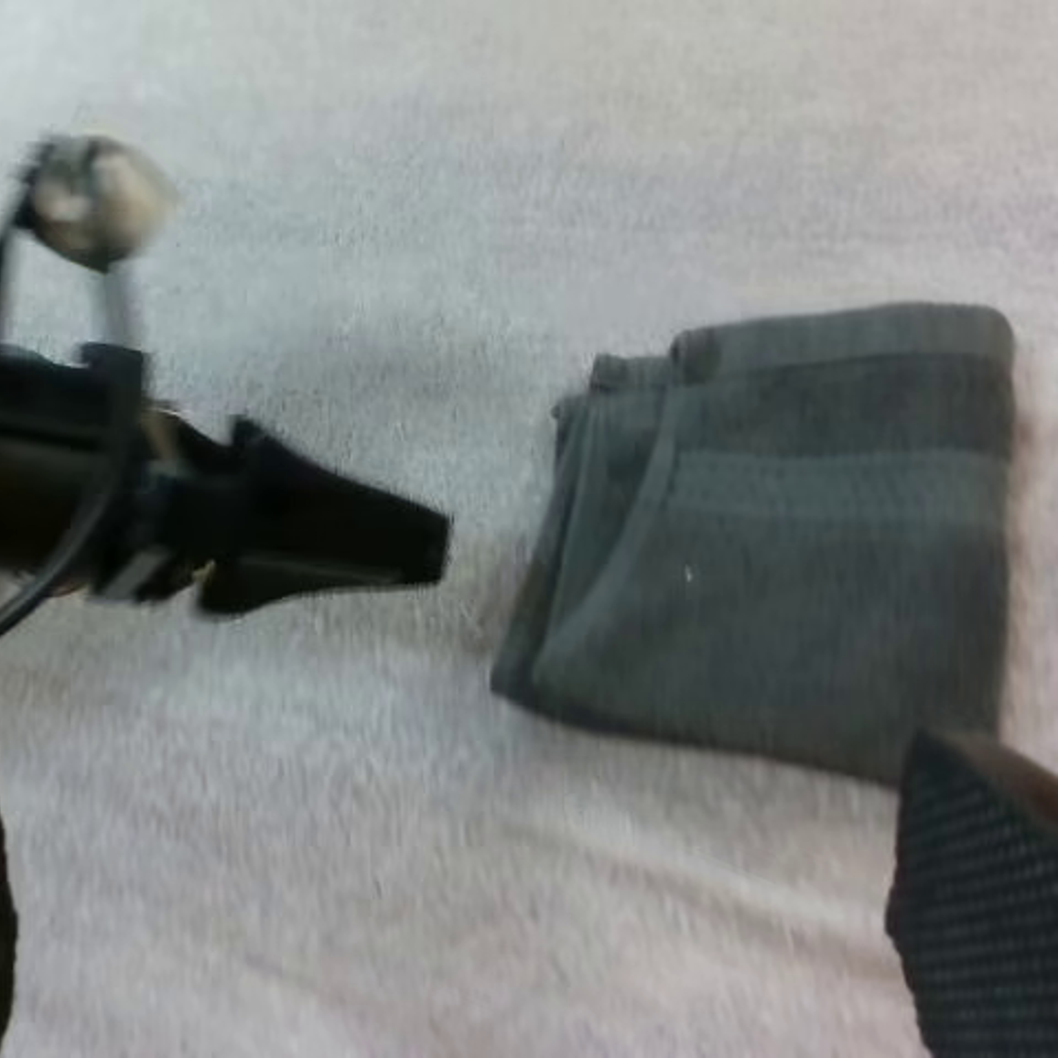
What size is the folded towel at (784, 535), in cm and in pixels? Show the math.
True size: about 15.9 cm
Endpoints: (543, 518), (1009, 551)
Apparent size = sqrt((1009 - 543)^2 + (551 - 518)^2) = 467 px
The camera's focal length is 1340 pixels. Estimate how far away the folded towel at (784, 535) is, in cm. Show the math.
Depth = focal length * true size / apparent size = 1340 * 15.9 / 467 = 45.6 cm
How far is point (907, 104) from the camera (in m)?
0.536
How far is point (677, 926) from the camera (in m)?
0.428
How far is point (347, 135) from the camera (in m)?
0.644
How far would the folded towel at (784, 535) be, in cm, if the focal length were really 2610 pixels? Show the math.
Depth = focal length * true size / apparent size = 2610 * 15.9 / 467 = 88.9 cm
